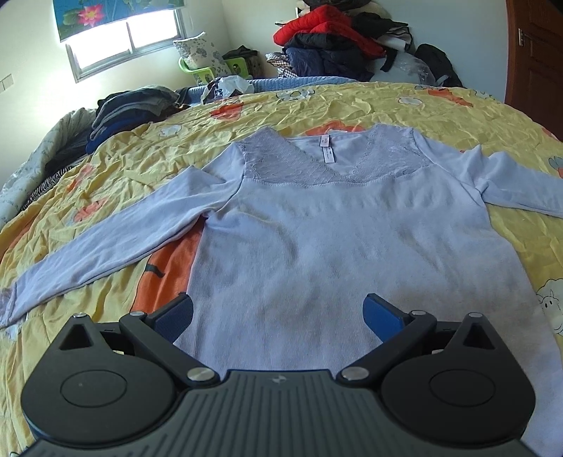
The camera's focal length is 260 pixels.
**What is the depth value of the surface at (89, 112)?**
about 88.1 cm

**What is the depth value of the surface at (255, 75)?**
about 221.9 cm

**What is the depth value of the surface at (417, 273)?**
about 18.1 cm

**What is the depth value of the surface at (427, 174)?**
about 27.2 cm

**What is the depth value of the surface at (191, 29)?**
about 186.4 cm

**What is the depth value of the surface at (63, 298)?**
about 21.9 cm

